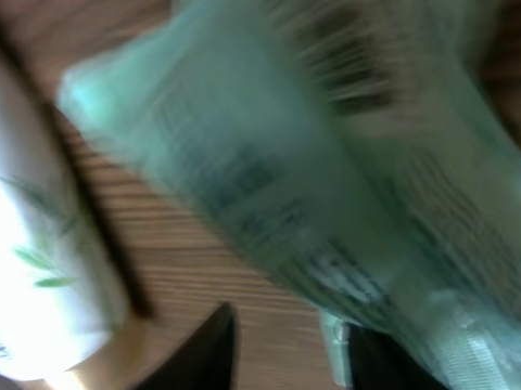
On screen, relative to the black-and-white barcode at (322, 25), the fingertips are lower.
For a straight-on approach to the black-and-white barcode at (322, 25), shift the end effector 0 in right and 3 in up.
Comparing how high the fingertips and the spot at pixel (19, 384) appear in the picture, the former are higher.
